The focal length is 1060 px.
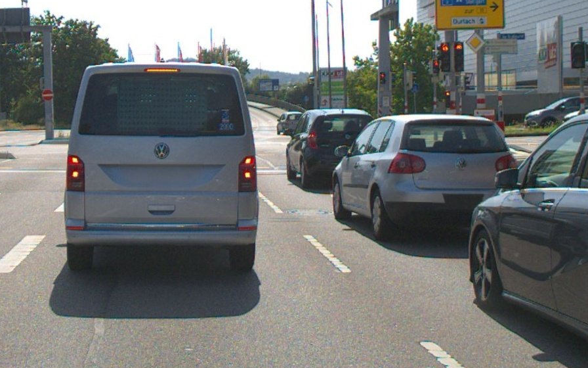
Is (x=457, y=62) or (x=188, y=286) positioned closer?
(x=188, y=286)

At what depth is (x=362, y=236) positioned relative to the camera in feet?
43.4

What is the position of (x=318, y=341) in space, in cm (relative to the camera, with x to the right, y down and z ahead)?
(16, 101, 727)

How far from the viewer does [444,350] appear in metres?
7.12

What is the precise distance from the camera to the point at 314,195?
1944 centimetres

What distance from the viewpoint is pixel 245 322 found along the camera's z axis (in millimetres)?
7850

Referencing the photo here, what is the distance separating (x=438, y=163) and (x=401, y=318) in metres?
4.65

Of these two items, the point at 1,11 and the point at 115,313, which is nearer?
the point at 115,313

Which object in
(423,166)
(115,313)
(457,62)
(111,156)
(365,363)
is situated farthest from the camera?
(457,62)

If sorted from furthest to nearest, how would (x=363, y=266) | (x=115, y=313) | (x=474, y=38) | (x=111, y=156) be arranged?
(x=474, y=38) > (x=363, y=266) > (x=111, y=156) > (x=115, y=313)

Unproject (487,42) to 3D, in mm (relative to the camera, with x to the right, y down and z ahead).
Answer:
(5786, -4076, 32411)

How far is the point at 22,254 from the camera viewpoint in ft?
36.9

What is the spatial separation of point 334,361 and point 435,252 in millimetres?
5242

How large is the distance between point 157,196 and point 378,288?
7.01 feet

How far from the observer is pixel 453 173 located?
12.6 meters

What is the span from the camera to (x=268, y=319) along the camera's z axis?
7.99 meters

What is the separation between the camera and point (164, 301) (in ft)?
28.3

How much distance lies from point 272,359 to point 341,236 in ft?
20.8

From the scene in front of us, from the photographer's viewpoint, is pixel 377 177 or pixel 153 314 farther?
pixel 377 177

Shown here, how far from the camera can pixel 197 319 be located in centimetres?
811

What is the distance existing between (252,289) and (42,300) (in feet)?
6.25

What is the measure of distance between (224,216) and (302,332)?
8.08 ft

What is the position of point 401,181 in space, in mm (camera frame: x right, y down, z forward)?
(1251, -30, 12666)
